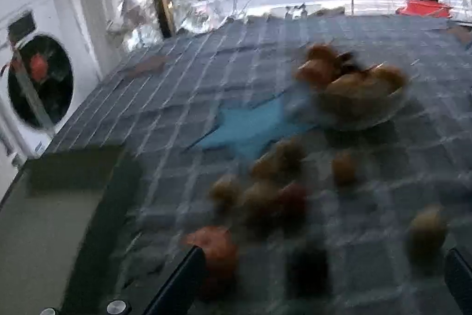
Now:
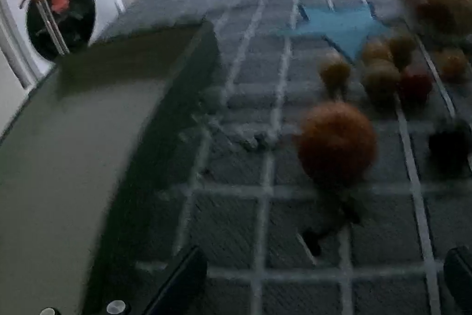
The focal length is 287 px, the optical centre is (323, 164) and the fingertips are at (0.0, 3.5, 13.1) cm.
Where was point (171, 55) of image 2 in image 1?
[104, 172]
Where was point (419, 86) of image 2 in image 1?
[294, 204]
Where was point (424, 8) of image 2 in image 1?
[322, 101]
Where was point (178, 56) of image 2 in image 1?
[105, 179]
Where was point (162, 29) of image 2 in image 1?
[93, 148]
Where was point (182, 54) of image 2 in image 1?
[106, 180]
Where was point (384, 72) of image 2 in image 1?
[256, 196]
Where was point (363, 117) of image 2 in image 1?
[229, 247]
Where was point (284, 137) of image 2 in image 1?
[177, 260]
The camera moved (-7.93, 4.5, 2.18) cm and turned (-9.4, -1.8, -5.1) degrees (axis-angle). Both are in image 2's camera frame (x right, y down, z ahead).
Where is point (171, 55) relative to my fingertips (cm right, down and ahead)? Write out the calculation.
Same point in image 1: (104, 172)
Lens distortion: too large to triangulate
Depth ≈ 21.2 cm
Right of the camera ≈ -13.3 cm
Down from the camera ≈ -9.5 cm
From the fingertips = (right, down, depth) - fingertips = (-13.3, -9.5, 21.2) - (0.0, 3.5, 13.1) = (-13.3, -13.0, 8.1) cm
If I closed now, would that point be between the fingertips? no
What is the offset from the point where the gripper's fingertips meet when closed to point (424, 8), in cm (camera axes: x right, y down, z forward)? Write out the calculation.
Same point in image 1: (322, 101)
Lens distortion: too large to triangulate
Depth ≈ 22.3 cm
Right of the camera ≈ 9.3 cm
Down from the camera ≈ -14.3 cm
From the fingertips = (right, down, depth) - fingertips = (9.3, -14.3, 22.3) - (0.0, 3.5, 13.1) = (9.3, -17.8, 9.2) cm
If I closed now, would that point be between the fingertips? no
